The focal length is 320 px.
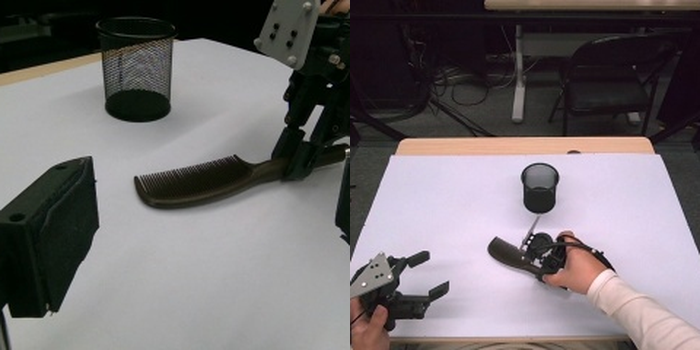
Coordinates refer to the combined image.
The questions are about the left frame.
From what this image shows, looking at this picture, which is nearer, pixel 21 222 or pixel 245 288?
pixel 21 222

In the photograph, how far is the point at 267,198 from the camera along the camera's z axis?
0.920ft

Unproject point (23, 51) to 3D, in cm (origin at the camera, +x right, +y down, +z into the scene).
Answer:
(-55.5, -45.6, 119.9)

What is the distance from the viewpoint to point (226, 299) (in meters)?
0.199

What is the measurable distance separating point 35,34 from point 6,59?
1.651ft

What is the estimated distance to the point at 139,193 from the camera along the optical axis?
0.899 ft

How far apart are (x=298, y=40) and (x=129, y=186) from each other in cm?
17.8

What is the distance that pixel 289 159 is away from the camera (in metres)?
0.298

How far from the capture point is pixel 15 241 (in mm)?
69

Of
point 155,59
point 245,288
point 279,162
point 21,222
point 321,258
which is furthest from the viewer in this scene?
point 155,59

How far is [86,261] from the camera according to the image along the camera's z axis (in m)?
0.217

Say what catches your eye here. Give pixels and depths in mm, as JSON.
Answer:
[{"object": "comb", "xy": [201, 179], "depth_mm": 286}]

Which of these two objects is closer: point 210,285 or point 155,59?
point 210,285

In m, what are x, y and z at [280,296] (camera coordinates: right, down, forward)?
(0.069, 0.080, 0.202)

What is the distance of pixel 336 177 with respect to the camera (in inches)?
12.40

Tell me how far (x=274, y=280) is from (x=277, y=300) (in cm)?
1.6

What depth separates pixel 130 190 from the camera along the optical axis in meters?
0.279

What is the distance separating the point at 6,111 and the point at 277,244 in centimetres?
33.5
